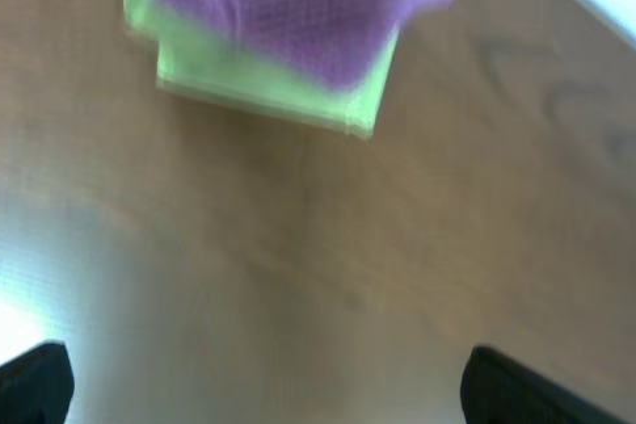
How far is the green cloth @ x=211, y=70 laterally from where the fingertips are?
3.0 centimetres to the left
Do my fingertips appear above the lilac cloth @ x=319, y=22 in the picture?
No
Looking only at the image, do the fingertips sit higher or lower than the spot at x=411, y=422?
Higher
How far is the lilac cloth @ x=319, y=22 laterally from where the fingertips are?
3.0 centimetres to the right
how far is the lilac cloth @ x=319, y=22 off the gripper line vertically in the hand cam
6.5 centimetres up
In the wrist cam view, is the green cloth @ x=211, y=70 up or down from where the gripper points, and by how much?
3.8 centimetres up
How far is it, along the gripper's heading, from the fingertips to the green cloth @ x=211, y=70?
Approx. 19.6 centimetres
